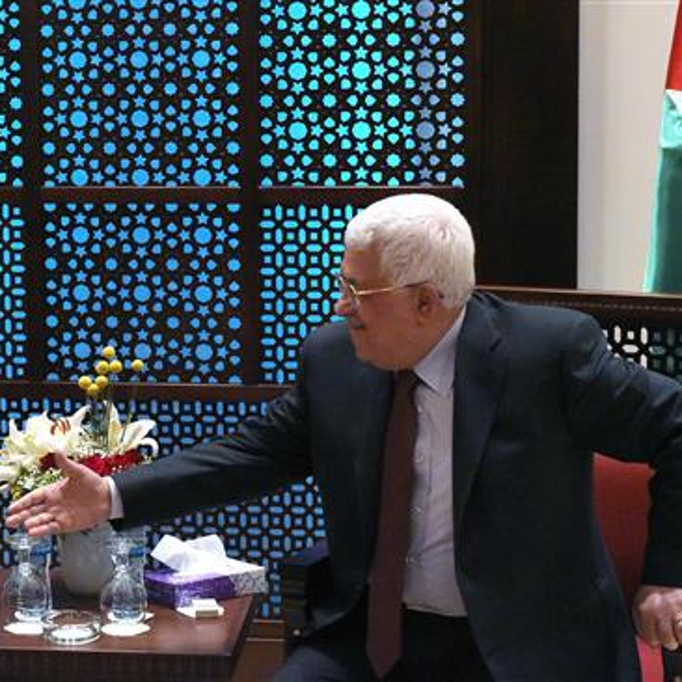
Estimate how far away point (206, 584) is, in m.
3.933
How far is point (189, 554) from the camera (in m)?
4.047
